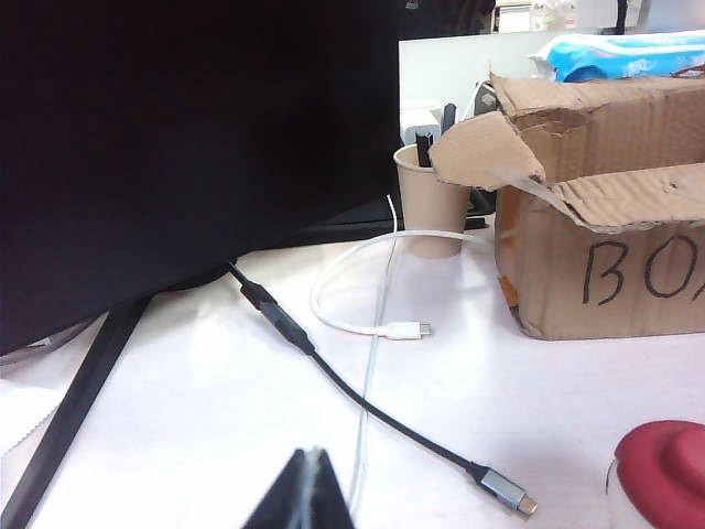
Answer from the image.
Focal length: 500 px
Q: Is 60 cm more than the distance from the fingertips to the paper cup seen at (x=430, y=203)?
A: Yes
